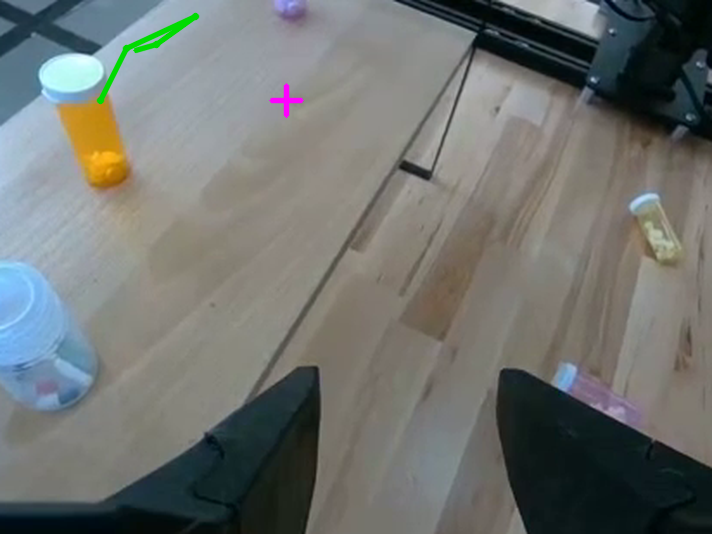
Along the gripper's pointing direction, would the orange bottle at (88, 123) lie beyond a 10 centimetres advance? Yep.
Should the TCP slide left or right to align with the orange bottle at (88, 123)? Left.
